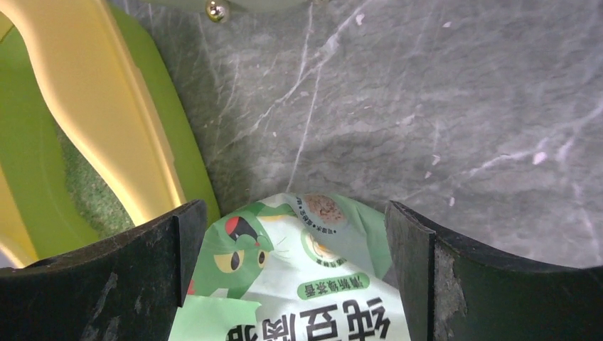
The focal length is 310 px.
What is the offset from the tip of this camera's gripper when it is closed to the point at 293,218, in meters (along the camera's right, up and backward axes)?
(-0.004, -0.017, -0.076)

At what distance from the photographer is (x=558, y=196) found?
9.73 inches

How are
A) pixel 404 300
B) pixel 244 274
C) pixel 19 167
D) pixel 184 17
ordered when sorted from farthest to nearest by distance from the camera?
pixel 19 167 > pixel 184 17 > pixel 244 274 > pixel 404 300

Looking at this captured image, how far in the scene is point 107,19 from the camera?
29.5 cm

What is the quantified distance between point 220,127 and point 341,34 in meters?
0.171

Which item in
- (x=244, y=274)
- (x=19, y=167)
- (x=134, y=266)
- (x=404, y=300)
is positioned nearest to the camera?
(x=134, y=266)

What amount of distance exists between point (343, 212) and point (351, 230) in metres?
0.019

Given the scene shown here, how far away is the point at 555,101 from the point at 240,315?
285 millimetres

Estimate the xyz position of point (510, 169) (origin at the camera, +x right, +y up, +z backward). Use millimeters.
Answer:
(171, 0, -257)

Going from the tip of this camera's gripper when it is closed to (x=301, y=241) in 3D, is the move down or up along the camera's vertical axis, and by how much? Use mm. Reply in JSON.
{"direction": "down", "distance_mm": 32}

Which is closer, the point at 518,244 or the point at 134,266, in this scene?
the point at 134,266

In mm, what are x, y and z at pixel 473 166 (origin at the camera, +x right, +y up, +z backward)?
(145, 2, -268)

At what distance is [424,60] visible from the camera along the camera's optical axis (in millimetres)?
271

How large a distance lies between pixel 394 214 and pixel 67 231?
48.6 centimetres

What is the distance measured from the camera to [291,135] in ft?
1.078

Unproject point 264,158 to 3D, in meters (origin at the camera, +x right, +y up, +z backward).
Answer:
(-0.047, 0.011, -0.345)

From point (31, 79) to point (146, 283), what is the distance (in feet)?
1.616

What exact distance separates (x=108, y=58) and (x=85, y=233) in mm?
292

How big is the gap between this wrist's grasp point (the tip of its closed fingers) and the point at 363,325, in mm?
101

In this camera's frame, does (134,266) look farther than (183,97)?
No

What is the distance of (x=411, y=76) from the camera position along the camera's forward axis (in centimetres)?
27.7

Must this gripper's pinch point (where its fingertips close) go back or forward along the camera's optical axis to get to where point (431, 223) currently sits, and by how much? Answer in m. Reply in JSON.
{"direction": "back", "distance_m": 0.037}

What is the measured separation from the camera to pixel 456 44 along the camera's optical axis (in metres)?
0.260

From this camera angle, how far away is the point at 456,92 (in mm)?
265

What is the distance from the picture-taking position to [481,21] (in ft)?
0.823

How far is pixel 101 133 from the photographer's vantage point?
0.265 meters

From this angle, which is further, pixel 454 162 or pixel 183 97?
pixel 183 97
